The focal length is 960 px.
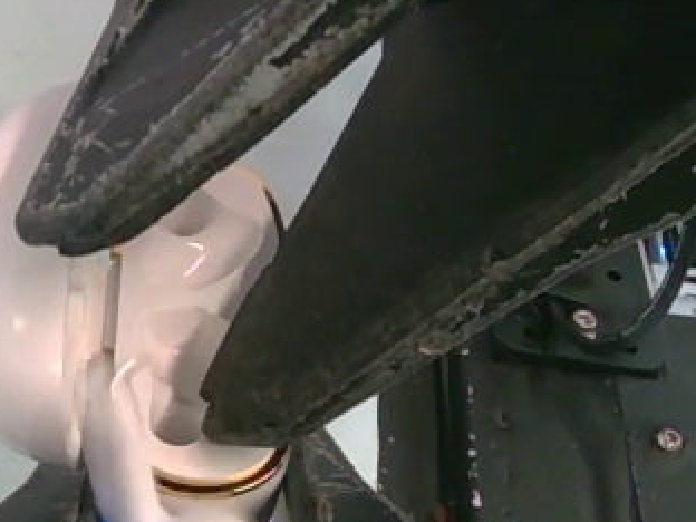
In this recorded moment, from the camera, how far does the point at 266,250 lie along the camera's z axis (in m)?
0.125

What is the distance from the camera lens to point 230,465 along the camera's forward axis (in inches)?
4.19

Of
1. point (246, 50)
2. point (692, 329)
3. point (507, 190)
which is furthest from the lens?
point (692, 329)

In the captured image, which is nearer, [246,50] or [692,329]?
[246,50]

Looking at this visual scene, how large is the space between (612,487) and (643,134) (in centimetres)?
28.8

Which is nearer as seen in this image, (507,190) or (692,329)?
(507,190)

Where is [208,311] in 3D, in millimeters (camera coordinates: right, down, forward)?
(-18, 6, 117)

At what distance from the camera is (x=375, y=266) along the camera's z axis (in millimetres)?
106

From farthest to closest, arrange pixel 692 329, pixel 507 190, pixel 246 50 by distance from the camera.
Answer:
pixel 692 329 → pixel 507 190 → pixel 246 50

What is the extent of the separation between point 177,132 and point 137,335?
0.038 m

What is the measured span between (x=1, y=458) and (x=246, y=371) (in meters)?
0.244

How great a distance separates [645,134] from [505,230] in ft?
0.052

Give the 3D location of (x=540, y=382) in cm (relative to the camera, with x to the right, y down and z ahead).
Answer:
(7.4, 4.9, 39.0)

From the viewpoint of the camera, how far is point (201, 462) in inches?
4.15

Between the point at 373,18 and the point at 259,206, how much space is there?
0.167 ft

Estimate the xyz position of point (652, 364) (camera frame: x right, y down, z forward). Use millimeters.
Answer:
(119, 42, 400)

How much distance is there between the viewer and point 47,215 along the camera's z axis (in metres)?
0.085

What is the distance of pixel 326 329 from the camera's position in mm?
106

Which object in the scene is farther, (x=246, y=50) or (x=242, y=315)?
(x=242, y=315)

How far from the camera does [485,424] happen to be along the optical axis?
369 millimetres

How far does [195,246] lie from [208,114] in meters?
0.044

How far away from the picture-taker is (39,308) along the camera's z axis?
97mm

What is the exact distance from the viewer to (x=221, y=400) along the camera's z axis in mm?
108
